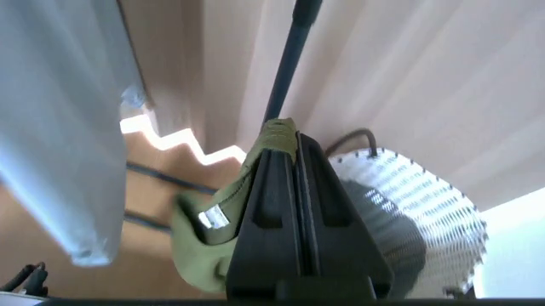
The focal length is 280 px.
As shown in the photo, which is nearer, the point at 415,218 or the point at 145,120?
the point at 415,218

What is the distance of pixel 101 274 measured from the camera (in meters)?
0.733

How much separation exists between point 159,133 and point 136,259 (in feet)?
1.333

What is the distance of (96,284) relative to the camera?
2.368 ft

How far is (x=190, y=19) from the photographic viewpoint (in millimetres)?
609

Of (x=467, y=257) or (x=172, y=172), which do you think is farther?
(x=172, y=172)

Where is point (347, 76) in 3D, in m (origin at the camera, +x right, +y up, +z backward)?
(0.177, 0.187, -0.669)

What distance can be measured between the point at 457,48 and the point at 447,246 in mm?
423

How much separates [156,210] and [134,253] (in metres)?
0.134

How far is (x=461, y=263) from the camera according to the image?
1.817 feet

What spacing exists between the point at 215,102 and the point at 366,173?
18.26 inches

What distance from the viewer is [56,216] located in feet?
1.428

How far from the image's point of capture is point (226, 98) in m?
0.786

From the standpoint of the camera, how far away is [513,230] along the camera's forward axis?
81.0 centimetres

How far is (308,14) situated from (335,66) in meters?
0.386

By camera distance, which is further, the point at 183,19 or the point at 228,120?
the point at 228,120

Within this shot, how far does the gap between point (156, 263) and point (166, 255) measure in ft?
0.107

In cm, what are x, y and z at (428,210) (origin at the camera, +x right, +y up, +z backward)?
(36.2, -13.3, -64.7)

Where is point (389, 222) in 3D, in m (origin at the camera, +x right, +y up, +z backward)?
(0.306, -0.181, -0.731)

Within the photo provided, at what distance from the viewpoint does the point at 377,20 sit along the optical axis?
553 mm

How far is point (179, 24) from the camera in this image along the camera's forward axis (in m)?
0.624
